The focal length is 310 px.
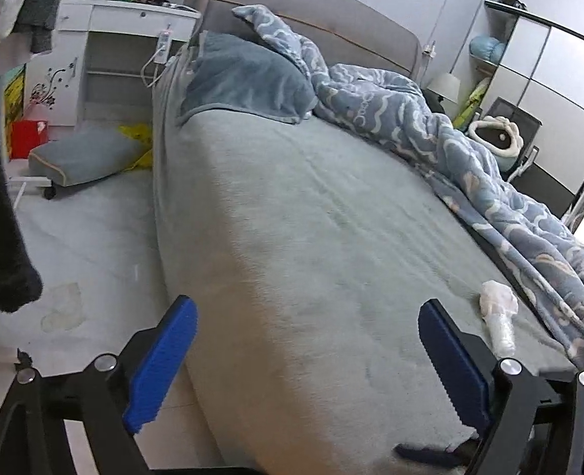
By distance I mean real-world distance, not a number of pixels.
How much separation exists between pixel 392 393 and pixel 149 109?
1672mm

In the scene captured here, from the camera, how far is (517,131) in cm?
158.2

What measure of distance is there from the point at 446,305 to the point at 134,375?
0.418m

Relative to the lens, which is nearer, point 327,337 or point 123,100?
point 327,337

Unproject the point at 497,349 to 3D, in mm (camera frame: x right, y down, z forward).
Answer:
(270, 155, 328)

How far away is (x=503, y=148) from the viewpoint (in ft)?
5.500

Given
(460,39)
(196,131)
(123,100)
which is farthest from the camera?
(460,39)

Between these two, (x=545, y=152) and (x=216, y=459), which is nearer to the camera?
(x=216, y=459)

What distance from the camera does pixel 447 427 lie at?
232 mm

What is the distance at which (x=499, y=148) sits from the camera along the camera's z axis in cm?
169.1

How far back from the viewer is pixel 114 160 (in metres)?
1.047

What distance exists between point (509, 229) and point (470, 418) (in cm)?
68.3

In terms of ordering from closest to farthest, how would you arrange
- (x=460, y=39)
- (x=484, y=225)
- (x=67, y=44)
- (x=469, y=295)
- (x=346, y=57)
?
(x=469, y=295)
(x=484, y=225)
(x=67, y=44)
(x=346, y=57)
(x=460, y=39)

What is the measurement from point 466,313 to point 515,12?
2.804m

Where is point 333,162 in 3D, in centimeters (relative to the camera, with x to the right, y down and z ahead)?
(9.5, -17.2, 69.5)

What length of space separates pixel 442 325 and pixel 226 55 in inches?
37.67

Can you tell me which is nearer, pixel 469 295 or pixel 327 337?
pixel 327 337

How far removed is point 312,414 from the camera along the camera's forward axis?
25.6cm

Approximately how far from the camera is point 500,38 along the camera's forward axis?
75.53 inches

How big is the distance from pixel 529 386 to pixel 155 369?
10.7 cm

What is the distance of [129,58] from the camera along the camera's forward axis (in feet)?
3.941

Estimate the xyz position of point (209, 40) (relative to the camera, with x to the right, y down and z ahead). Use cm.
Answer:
(-33.0, -75.8, 100.2)

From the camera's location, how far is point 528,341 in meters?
0.378
